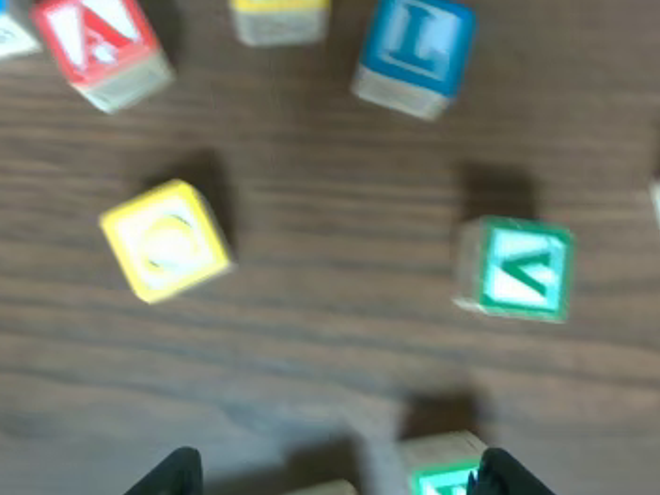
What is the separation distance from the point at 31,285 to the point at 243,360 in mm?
80

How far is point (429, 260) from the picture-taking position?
0.743 feet

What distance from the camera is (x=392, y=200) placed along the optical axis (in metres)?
0.226

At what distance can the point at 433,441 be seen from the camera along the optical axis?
0.714 ft

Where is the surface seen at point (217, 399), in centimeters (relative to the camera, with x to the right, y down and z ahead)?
(-4.1, 5.5, 21.9)

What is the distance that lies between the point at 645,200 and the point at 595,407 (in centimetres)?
8.1

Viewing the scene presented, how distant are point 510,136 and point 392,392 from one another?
0.105 metres

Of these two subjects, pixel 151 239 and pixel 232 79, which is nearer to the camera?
pixel 151 239

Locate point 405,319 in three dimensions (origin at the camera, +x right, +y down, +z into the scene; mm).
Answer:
(28, 26, 225)

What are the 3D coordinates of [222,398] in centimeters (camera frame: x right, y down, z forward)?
(-3.9, 5.4, 21.9)

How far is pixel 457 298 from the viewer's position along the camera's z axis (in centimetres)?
22.2

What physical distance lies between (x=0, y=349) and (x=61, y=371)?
2.3cm

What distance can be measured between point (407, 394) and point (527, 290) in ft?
0.195

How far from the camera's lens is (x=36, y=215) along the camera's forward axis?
8.59 inches

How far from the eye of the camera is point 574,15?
234 millimetres

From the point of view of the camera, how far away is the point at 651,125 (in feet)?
0.768

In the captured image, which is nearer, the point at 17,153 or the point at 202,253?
the point at 202,253

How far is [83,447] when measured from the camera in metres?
0.216

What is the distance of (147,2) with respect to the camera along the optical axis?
22.4 cm

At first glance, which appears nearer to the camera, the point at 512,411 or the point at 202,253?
the point at 202,253

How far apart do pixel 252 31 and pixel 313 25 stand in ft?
0.068
